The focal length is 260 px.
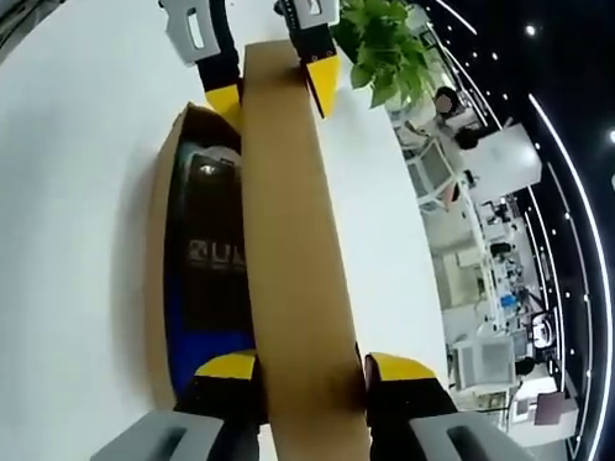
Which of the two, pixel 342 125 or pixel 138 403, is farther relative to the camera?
pixel 342 125

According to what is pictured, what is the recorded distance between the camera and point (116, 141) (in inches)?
8.84

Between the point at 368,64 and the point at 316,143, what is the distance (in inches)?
21.21

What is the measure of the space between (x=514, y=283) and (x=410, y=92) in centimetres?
522.7

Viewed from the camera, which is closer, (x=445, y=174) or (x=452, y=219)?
(x=445, y=174)

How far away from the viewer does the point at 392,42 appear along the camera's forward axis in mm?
461

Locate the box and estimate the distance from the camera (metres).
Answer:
[157,246], 0.191 metres

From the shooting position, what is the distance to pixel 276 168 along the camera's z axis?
12.3 cm

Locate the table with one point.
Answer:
(41, 221)

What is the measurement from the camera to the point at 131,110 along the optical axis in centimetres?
24.5

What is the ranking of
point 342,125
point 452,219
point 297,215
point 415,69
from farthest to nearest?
point 452,219
point 342,125
point 415,69
point 297,215

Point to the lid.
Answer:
(290, 258)

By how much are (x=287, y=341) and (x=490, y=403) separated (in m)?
3.52

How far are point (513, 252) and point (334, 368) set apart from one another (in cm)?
567.4

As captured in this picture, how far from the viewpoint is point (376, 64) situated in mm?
514

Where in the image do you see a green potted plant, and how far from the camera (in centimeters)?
[387,42], 46.5 centimeters

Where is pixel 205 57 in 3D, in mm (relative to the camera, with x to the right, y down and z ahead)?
(-60, -104, 122)

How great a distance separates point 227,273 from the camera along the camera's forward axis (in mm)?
222

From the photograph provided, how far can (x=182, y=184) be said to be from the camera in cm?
21.4

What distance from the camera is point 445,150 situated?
7.128 ft

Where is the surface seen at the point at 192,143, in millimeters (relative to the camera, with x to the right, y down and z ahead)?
(-115, -88, 234)
